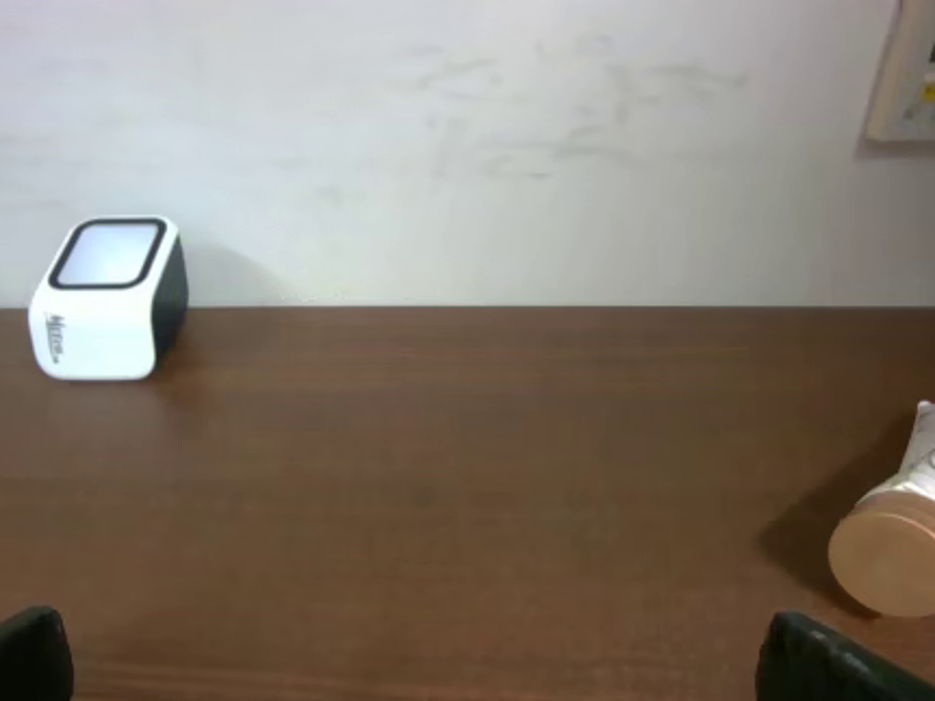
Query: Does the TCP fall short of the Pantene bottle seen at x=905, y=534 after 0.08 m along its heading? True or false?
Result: True.
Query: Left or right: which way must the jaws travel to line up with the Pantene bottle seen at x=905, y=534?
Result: Confirmed: right.
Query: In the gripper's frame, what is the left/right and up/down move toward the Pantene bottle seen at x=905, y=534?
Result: Go 0.203 m to the right and 0.104 m down.
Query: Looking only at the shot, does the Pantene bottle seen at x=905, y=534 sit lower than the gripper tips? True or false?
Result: False.
